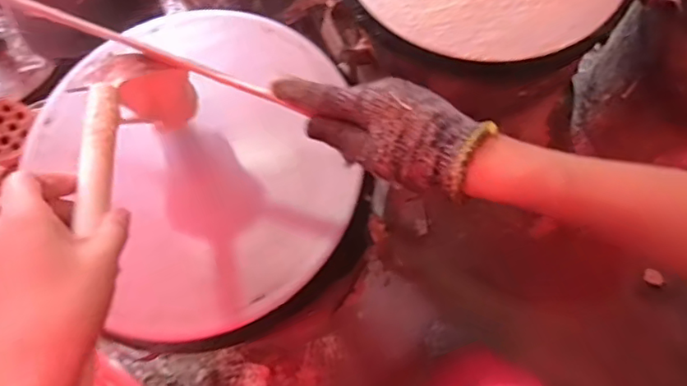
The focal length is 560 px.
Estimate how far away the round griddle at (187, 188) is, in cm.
62.1
